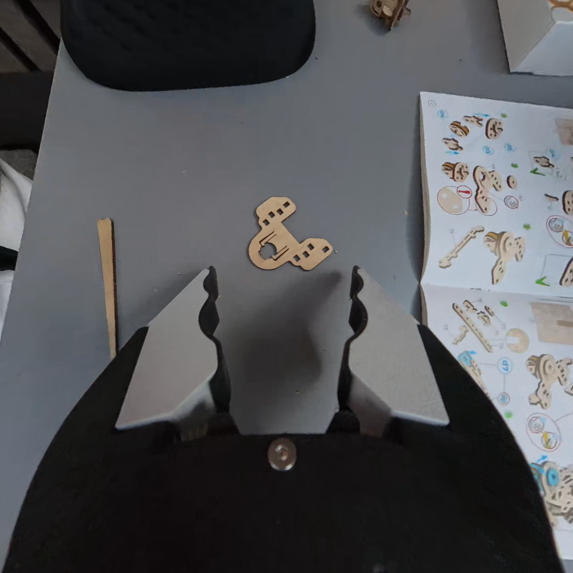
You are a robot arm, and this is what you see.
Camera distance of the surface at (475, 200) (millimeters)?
Roughly 164 millimeters from the viewpoint.
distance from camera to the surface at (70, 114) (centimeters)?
It's about 17.5 centimeters away.
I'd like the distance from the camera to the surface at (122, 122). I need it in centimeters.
17.5 centimeters from the camera.
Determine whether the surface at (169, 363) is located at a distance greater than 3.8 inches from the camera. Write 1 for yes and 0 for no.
0
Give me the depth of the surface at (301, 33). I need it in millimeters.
174 millimeters, roughly.
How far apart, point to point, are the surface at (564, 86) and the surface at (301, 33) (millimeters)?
It comes to 216 millimeters.
